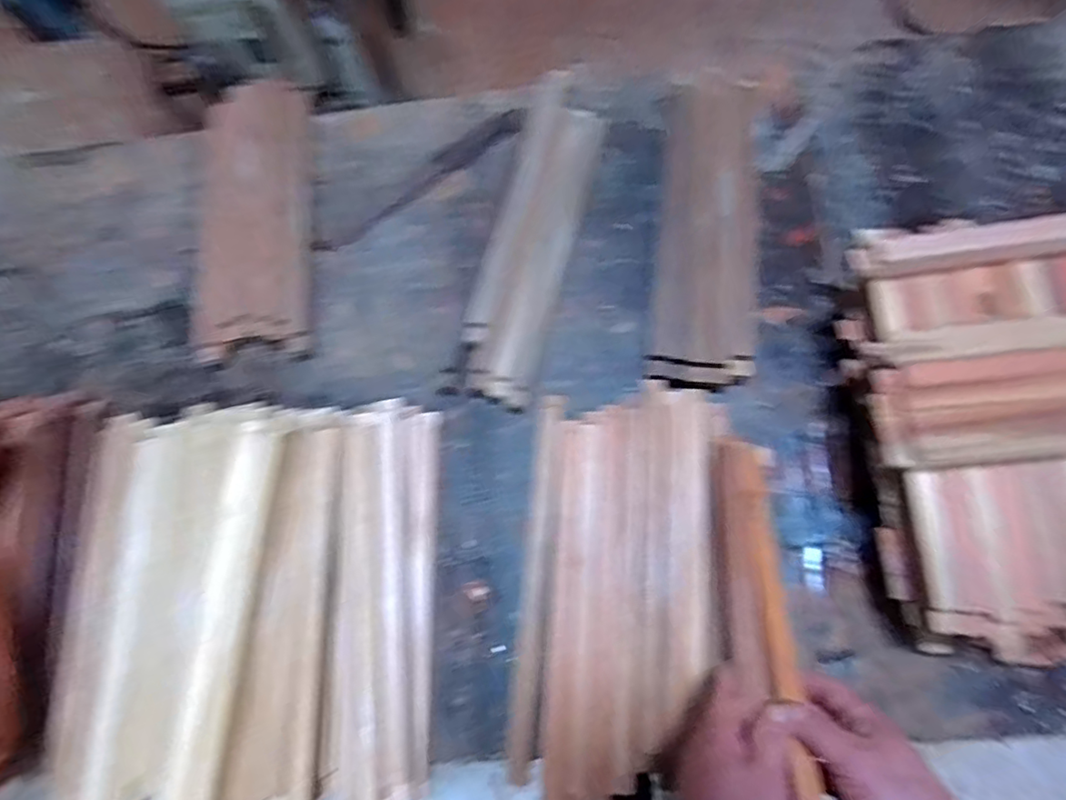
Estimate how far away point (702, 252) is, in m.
0.608
